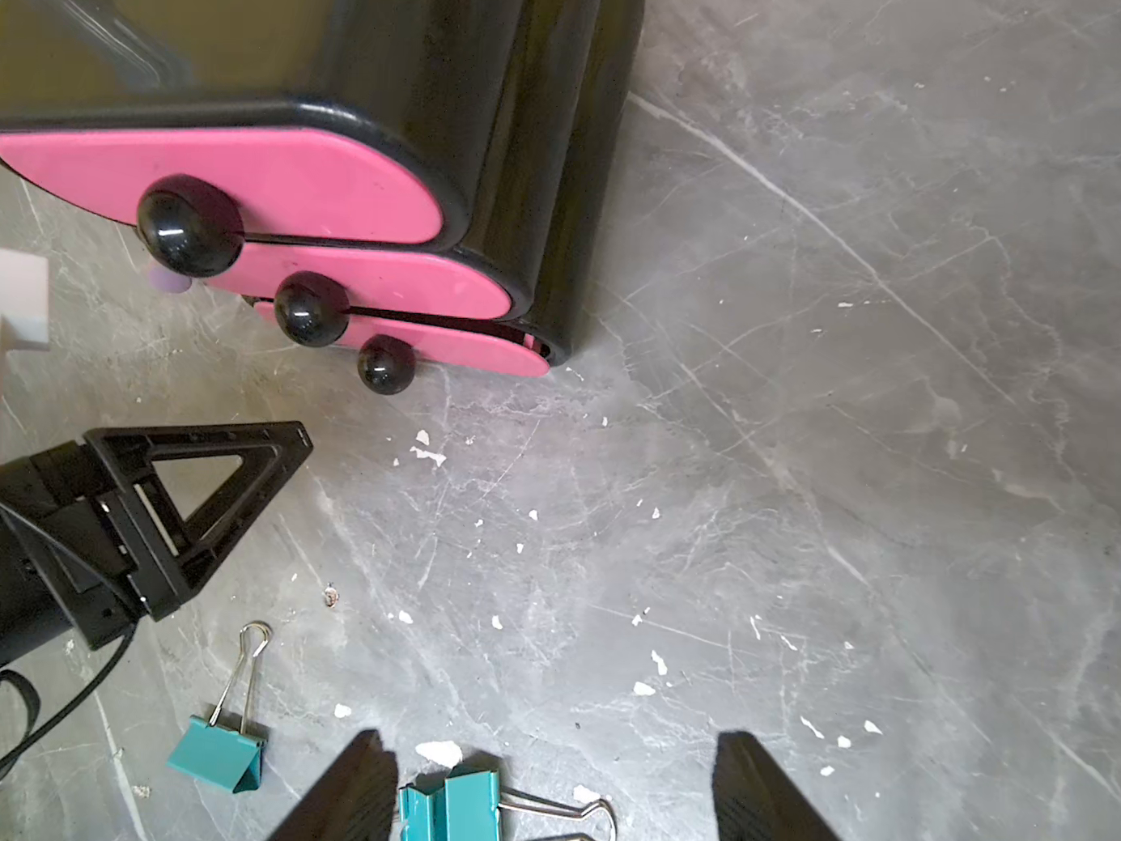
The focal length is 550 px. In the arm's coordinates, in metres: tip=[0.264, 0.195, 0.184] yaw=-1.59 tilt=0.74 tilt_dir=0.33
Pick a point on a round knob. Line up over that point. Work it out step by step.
Round knob: pixel (190, 218)
Where the gripper would land: (657, 649)
Error right in the picture: about -0.127 m
Error up in the picture: about 0.134 m
Picture right, in the arm's axes = (cos(yaw), sin(yaw)) = (cos(-1.59), sin(-1.59)) = (-0.019, -1.000)
Picture up, in the arm's axes = (-sin(yaw), cos(yaw)) = (1.000, -0.019)
Move = error right * picture right + error up * picture up = -0.127 * (-0.019, -1.000) + 0.134 * (1.000, -0.019) = (0.136, 0.124) m
Goal = tip + move = (0.264, 0.195) + (0.136, 0.124) = (0.400, 0.319) m
Length of the move = sqrt(0.136^2 + 0.124^2) = 0.184 m
Lined up already (within 0.02 m)? 0.184 >= 0.02, so no
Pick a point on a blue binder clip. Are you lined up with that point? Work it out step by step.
Blue binder clip: pixel (217, 754)
Where the gripper would land: (657, 649)
Error right in the picture: about -0.245 m
Error up in the picture: about -0.062 m
Picture right, in the arm's axes = (cos(yaw), sin(yaw)) = (cos(-1.59), sin(-1.59)) = (-0.019, -1.000)
Picture up, in the arm's axes = (-sin(yaw), cos(yaw)) = (1.000, -0.019)
Move = error right * picture right + error up * picture up = -0.245 * (-0.019, -1.000) + (-0.062) * (1.000, -0.019) = (-0.057, 0.246) m
Goal = tip + move = (0.264, 0.195) + (-0.057, 0.246) = (0.207, 0.441) m
Length of the move = sqrt((-0.057)^2 + 0.246^2) = 0.253 m
Lined up (within 0.02 m)? 0.253 >= 0.02, so no
